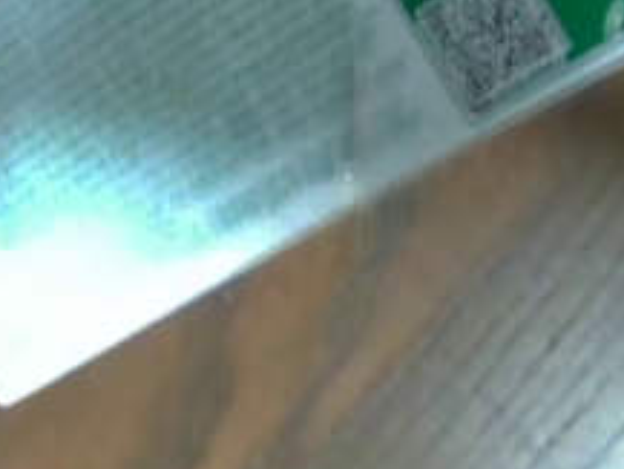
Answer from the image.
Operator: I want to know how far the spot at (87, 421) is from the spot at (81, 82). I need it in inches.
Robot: 2.9 inches
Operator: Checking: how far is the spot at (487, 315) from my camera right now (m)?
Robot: 0.146 metres
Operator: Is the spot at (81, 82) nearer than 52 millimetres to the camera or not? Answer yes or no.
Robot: no
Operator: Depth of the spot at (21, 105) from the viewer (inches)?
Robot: 4.8 inches
